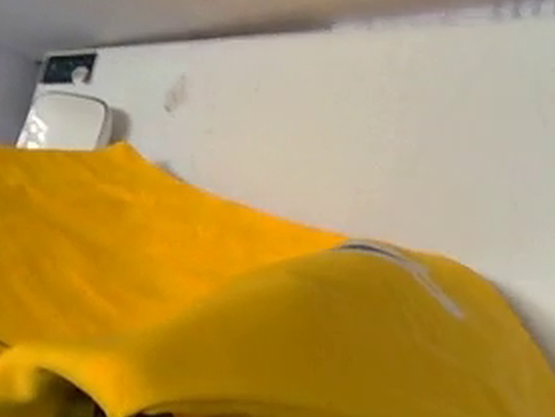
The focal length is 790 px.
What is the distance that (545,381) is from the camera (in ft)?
1.313

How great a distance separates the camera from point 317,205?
1.847ft

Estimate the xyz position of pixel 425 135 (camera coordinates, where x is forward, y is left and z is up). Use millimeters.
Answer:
(521, -91, 45)

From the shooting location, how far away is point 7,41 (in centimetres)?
89.6

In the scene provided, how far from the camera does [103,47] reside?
2.711 ft

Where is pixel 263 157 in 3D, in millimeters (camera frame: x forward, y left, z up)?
(615, 12, 38)

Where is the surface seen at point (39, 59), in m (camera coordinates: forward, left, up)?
(0.945, 0.290, 0.182)

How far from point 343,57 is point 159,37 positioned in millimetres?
233

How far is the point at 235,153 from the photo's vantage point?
637 mm

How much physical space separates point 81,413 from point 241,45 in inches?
23.00

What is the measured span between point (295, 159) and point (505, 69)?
159mm

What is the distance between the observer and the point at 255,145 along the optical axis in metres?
0.624

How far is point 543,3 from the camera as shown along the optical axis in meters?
0.506

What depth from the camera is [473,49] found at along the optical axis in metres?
0.518

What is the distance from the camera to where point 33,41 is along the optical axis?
87.3 cm
